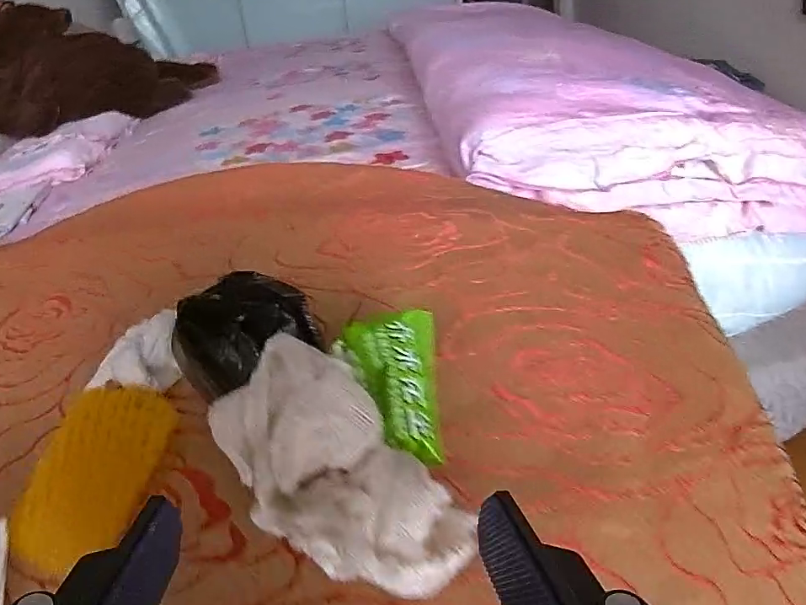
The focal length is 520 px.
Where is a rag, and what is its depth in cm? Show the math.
Pixel: (335, 478)
Endpoints: (249, 381), (427, 597)
Span in pixels = sqrt((427 - 249)^2 + (597 - 381)^2) = 280 px
Physical span ≈ 8.2 cm
Depth = focal length * physical span / span in pixels = 520 * 8.2 / 280 = 15.2 cm
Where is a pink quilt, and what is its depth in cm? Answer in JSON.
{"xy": [630, 115], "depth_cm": 52.2}
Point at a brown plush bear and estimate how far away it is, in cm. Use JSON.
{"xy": [66, 65], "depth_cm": 113.7}
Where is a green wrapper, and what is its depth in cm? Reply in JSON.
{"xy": [398, 377], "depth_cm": 17.6}
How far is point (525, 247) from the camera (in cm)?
27.7
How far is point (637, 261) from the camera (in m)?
0.257
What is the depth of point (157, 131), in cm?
109.8
